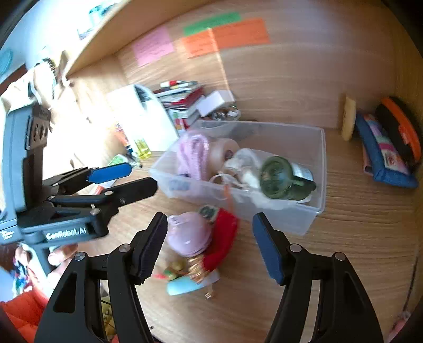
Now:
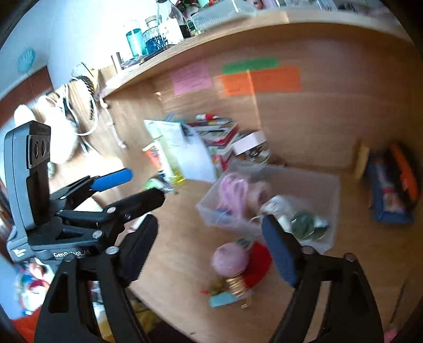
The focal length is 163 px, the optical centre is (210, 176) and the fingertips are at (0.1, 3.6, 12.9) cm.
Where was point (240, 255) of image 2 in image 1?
[200, 227]
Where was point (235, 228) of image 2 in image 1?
[196, 194]
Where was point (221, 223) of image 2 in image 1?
[181, 189]
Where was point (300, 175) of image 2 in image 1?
[274, 128]
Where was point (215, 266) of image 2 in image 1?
[170, 242]
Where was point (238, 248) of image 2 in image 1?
[199, 219]
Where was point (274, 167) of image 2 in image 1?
[241, 122]
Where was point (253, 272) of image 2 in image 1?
[217, 250]
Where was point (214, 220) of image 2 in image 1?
[172, 187]
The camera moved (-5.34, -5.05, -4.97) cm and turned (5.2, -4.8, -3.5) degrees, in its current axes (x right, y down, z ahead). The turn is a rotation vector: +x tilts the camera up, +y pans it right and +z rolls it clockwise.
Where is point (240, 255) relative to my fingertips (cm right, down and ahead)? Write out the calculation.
Match in image 1: (200, 227)
Lens distortion: too large to triangulate
Estimated depth ≈ 24.6 cm
Right of the camera ≈ 5.1 cm
Down from the camera ≈ 13.1 cm
Offset = (right, down, depth) − fingertips = (5.1, 13.1, 24.6) − (0.1, 3.6, 12.9) = (5.0, 9.5, 11.7) cm
Would closing now pinch that exact spot? no
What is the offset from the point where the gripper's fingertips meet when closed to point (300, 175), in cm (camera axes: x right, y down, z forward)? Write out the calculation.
Match in image 1: (274, 128)
Lens distortion: too large to triangulate
Estimated depth ≈ 30.9 cm
Right of the camera ≈ 19.3 cm
Down from the camera ≈ -0.3 cm
Offset = (right, down, depth) − fingertips = (19.3, -0.3, 30.9) − (0.1, 3.6, 12.9) = (19.2, -3.9, 18.0) cm
Would closing now pinch that exact spot? no
